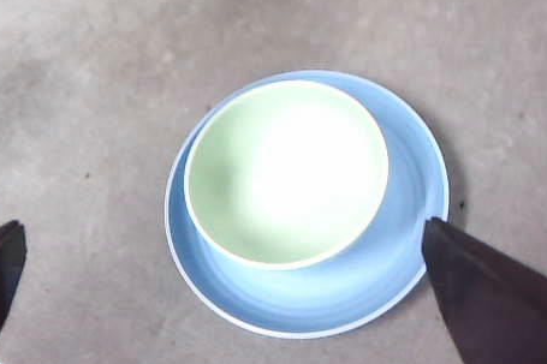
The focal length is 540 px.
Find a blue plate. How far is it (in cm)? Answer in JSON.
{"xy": [325, 299], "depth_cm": 35.7}
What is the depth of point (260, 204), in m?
0.406
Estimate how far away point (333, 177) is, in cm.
39.3
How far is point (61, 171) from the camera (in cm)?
48.8
